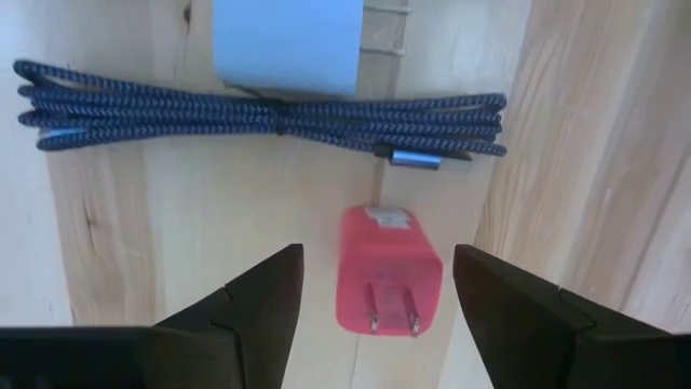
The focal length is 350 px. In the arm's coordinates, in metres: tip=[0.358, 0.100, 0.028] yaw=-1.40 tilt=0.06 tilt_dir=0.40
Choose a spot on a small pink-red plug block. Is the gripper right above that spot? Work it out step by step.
Small pink-red plug block: at (390, 269)
Where the gripper would land: (379, 254)
Gap right in the image ≈ 0.003 m
Gap up in the image ≈ -0.006 m
Image right, in the arm's axes = (cos(yaw), sin(yaw)) = (cos(-1.40), sin(-1.40)) = (0.170, -0.985)
Image up, in the arm's axes = (-sin(yaw), cos(yaw)) = (0.985, 0.170)
Move = gap right * image right + gap up * image up = 0.003 * (0.170, -0.985) + (-0.006) * (0.985, 0.170) = (-0.005, -0.004) m
New position = tip + move = (0.358, 0.100) + (-0.005, -0.004) = (0.353, 0.096) m
Length of the move = sqrt((-0.005)^2 + (-0.004)^2) = 0.006 m
Lined up (within 0.02 m)? 0.006 < 0.02, so yes
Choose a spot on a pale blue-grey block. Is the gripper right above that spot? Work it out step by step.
Pale blue-grey block: at (287, 39)
Where the gripper would land: (379, 254)
Gap right in the image ≈ -0.029 m
Gap up in the image ≈ 0.064 m
Image right, in the arm's axes = (cos(yaw), sin(yaw)) = (cos(-1.40), sin(-1.40)) = (0.170, -0.985)
Image up, in the arm's axes = (-sin(yaw), cos(yaw)) = (0.985, 0.170)
Move = gap right * image right + gap up * image up = -0.029 * (0.170, -0.985) + 0.064 * (0.985, 0.170) = (0.058, 0.039) m
New position = tip + move = (0.358, 0.100) + (0.058, 0.039) = (0.416, 0.139) m
Length of the move = sqrt(0.058^2 + 0.039^2) = 0.070 m
Lined up (within 0.02 m)? 0.070 >= 0.02, so no
